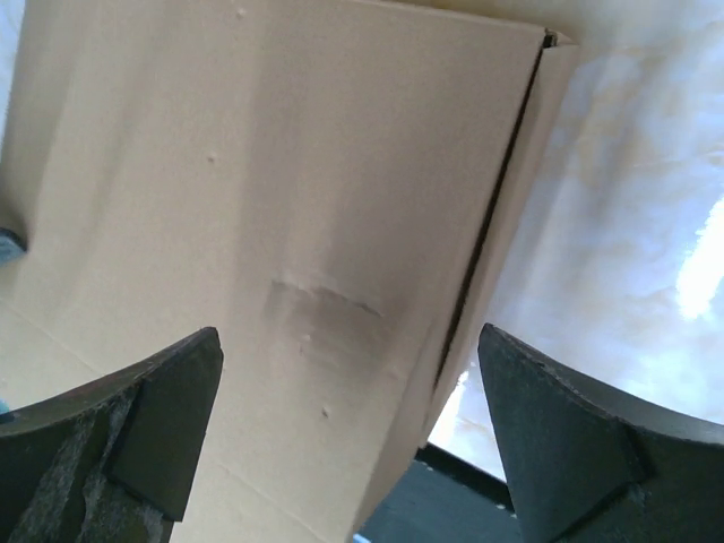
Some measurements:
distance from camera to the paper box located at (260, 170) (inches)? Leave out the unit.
6.6
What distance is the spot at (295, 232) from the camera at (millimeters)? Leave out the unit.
162
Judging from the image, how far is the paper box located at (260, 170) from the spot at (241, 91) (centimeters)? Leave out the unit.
3.2
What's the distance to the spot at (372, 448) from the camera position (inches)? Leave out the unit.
6.2
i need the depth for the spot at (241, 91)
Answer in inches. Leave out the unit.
6.7
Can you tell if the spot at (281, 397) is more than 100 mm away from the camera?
yes
